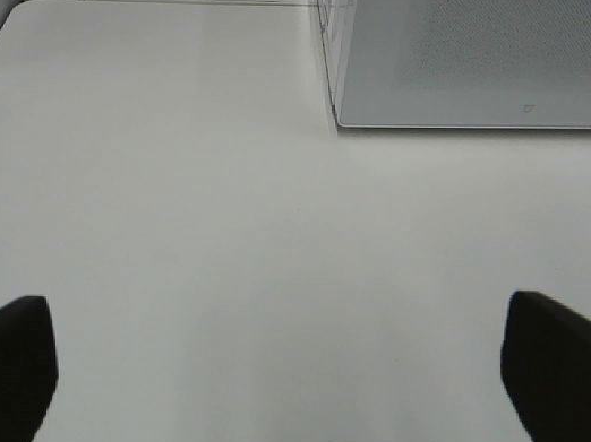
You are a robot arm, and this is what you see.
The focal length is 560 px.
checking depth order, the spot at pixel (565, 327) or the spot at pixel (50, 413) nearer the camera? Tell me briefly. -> the spot at pixel (565, 327)
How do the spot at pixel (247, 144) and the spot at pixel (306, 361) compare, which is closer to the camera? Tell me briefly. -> The spot at pixel (306, 361), it seems.
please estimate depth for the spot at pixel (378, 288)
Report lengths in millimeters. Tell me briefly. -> Estimated at 389 mm.
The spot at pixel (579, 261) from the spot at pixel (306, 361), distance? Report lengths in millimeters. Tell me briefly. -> About 209 mm, straight-line.
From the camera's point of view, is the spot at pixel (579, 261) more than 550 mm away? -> No.
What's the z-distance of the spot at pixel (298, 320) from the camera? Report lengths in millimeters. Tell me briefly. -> Approximately 371 mm.
